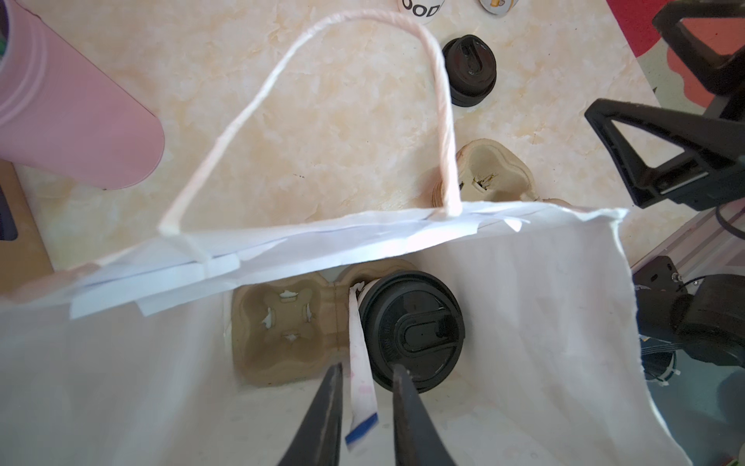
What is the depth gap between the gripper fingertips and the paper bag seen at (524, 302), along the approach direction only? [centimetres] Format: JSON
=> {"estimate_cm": 4.9}
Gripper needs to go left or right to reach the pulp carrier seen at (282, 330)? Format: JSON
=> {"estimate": "left"}
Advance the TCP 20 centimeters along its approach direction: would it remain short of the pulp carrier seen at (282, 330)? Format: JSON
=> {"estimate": false}
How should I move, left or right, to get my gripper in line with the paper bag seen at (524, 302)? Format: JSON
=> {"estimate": "right"}
